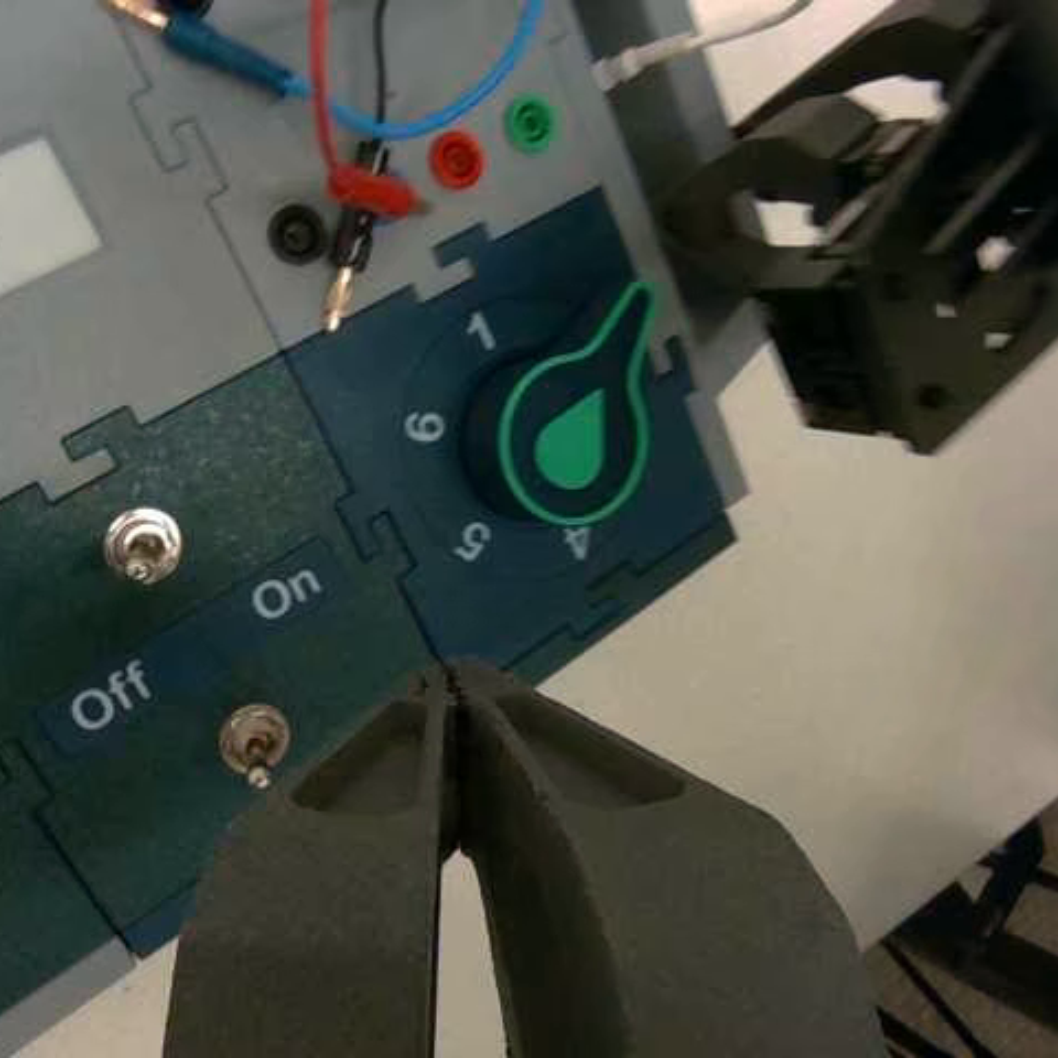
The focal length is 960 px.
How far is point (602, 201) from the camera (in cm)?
25.3
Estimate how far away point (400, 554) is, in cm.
23.9
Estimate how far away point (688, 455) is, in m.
0.27
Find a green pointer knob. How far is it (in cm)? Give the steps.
Pixel: (556, 428)
Edge pixels: (472, 397), (646, 405)
Apparent size = √((646 − 472)² + (405 − 397)²) = 174 px
True size ≈ 4.4 cm
Distance = focal length × true size ÷ apparent size = 960 × 4.4 ÷ 174 = 24.3 cm
